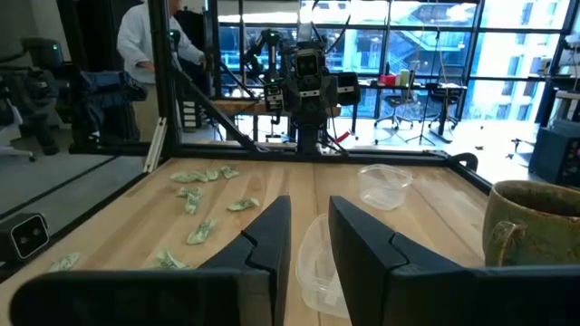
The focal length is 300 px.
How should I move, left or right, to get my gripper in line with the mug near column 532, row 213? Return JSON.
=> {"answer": "right"}
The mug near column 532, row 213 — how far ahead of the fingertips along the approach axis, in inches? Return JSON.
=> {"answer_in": 6.4}
